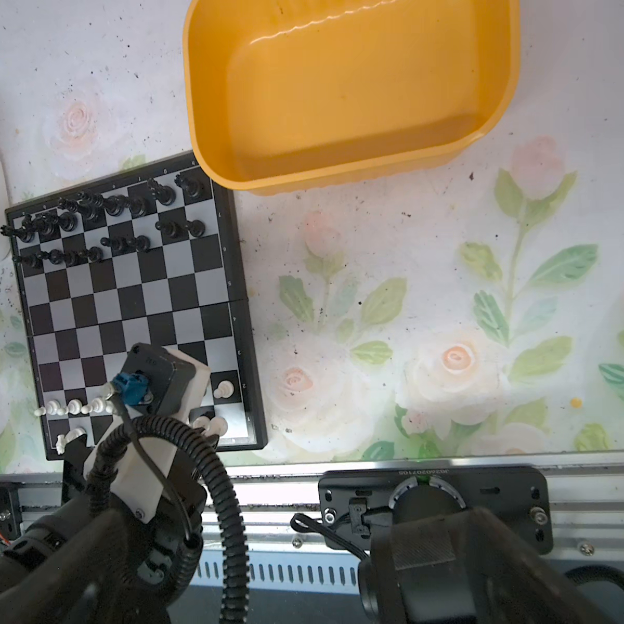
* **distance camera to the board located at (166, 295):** 14.4 inches
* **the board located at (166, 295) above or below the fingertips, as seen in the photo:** Above
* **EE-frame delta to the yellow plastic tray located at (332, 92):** Right: 1.6 inches, up: 5.0 inches, forward: 12.4 inches
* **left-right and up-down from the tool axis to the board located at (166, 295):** Left: 5.1 inches, down: 1.8 inches
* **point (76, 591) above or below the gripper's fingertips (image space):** Below
